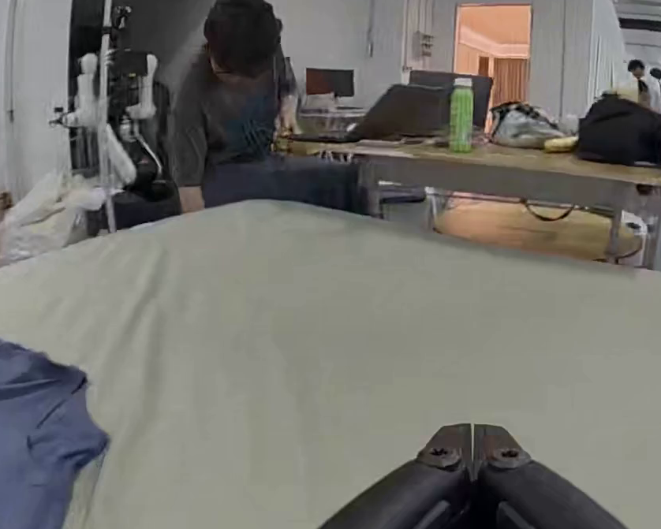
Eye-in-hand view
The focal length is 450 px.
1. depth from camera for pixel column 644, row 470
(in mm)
268 mm.
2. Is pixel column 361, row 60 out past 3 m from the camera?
Yes.
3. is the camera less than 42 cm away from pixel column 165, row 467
Yes.
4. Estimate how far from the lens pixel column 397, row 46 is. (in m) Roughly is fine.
5.53 m.
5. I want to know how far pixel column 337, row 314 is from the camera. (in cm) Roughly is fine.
58 cm.
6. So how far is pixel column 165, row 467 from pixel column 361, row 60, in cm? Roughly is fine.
628 cm.
